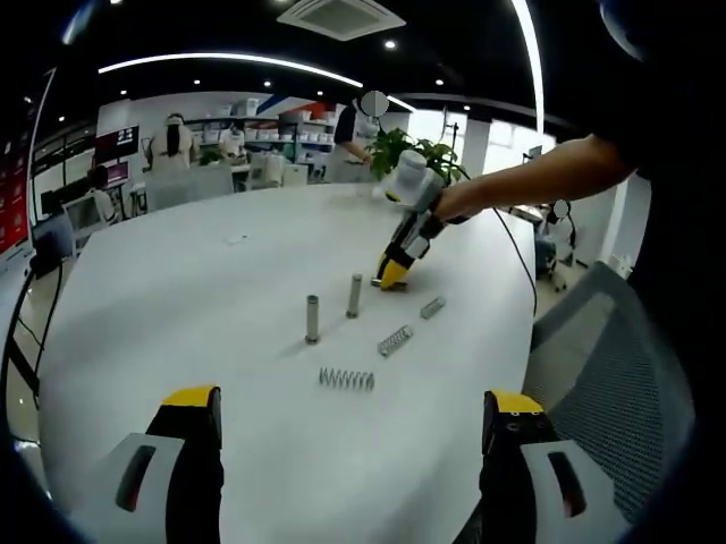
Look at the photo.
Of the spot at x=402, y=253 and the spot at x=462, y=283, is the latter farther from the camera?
yes

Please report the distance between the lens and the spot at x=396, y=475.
around 135mm

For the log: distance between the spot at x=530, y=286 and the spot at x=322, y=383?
around 500mm

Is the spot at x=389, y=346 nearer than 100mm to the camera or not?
no

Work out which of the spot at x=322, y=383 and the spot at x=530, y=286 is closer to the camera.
the spot at x=322, y=383

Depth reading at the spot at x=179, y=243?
around 454mm

